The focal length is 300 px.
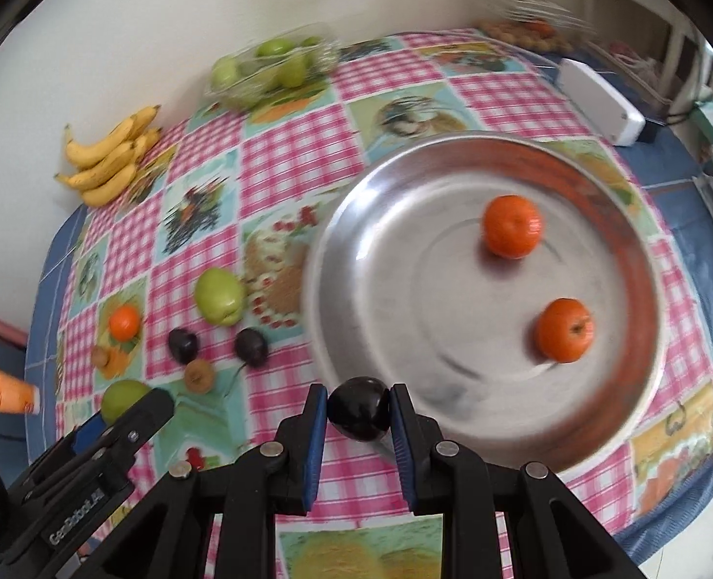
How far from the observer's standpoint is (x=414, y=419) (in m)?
0.09

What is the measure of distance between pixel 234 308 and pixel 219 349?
0.139ft

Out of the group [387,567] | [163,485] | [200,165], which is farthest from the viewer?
[200,165]

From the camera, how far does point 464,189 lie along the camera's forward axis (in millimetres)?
205

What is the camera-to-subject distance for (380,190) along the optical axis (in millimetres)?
198

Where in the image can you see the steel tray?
(600, 450)

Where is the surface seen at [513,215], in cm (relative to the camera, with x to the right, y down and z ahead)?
(9.1, -4.5, 15.3)

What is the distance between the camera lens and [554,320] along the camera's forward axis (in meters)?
0.14

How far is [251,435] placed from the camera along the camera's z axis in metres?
0.18

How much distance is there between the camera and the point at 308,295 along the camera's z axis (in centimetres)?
16.9

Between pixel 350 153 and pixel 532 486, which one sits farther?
pixel 350 153

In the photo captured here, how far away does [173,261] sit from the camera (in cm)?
26.0

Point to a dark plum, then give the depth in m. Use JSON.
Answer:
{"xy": [359, 408], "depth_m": 0.106}

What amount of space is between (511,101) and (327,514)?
391 millimetres

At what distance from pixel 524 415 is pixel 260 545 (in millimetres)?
157

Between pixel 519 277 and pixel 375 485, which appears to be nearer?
pixel 375 485

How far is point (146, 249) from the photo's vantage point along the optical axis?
28.4cm

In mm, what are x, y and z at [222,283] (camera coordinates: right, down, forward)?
(-93, -5, 192)

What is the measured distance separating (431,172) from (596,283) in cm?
14.2
